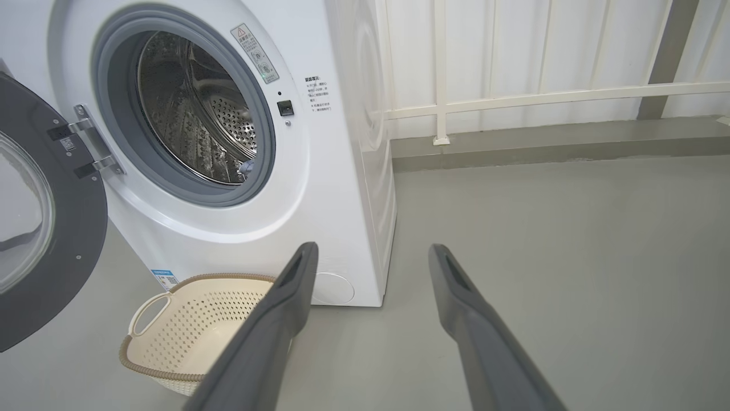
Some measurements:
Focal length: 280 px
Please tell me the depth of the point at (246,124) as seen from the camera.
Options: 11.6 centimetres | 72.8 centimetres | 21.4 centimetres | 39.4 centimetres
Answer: 72.8 centimetres
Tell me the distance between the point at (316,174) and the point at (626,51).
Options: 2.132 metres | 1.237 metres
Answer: 1.237 metres
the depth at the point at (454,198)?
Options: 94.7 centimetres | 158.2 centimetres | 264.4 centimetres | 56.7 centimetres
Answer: 94.7 centimetres
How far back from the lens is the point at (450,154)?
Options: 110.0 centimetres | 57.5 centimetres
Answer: 110.0 centimetres
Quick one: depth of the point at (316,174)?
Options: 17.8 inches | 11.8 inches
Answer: 17.8 inches
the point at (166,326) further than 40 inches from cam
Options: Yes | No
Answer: No
